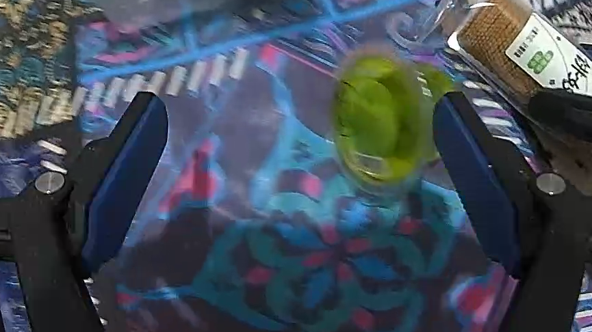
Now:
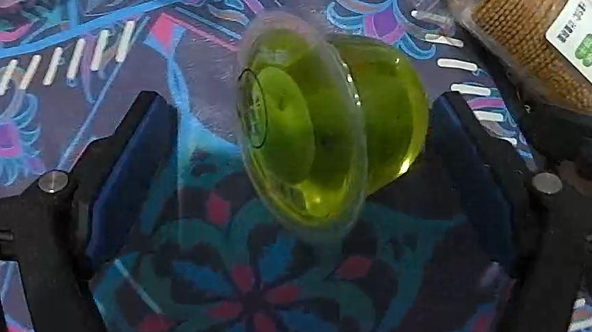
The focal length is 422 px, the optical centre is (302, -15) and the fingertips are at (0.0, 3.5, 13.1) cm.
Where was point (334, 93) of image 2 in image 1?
[411, 95]
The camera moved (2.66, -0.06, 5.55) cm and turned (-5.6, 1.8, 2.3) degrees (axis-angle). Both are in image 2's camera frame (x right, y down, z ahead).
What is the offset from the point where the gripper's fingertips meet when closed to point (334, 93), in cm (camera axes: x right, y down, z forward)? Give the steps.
Same point in image 1: (411, 95)
Lens distortion: too large to triangulate
Depth by eye ≈ 8.6 cm
Right of the camera = (x − centre x) × depth / focal length = (334 − 302) × 8.6 / 422 = 0.7 cm
Down from the camera = (y − centre y) × depth / focal length = (93 − (-15)) × 8.6 / 422 = 2.2 cm
From the fingertips = (right, down, depth) − fingertips = (0.7, 2.2, 8.6) − (0.0, 3.5, 13.1) = (0.7, -1.3, -4.5) cm
If I closed now, would that point be between the fingertips? no
